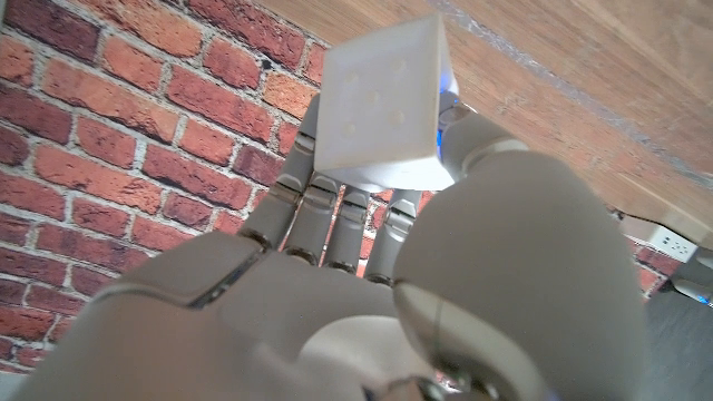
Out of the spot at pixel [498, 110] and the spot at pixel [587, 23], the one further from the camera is the spot at pixel [498, 110].
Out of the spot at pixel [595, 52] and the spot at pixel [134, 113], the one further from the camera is the spot at pixel [134, 113].
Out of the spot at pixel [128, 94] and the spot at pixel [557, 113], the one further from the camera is the spot at pixel [128, 94].
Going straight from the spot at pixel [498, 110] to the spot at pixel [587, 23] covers 8 in.
